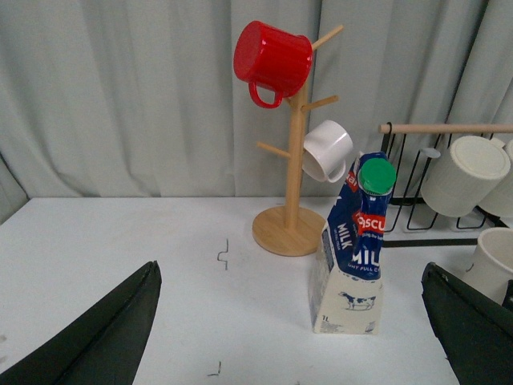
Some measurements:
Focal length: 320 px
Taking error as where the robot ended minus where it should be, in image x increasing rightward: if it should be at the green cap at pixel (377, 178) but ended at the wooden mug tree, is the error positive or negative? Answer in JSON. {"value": "negative"}
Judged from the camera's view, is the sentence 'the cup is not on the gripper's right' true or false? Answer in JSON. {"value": "false"}
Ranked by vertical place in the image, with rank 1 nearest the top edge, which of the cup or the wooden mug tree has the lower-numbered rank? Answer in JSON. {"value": "the cup"}
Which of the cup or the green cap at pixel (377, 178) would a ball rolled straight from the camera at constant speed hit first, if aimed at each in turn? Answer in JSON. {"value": "the green cap"}
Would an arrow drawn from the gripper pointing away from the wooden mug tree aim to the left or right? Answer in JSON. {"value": "left"}
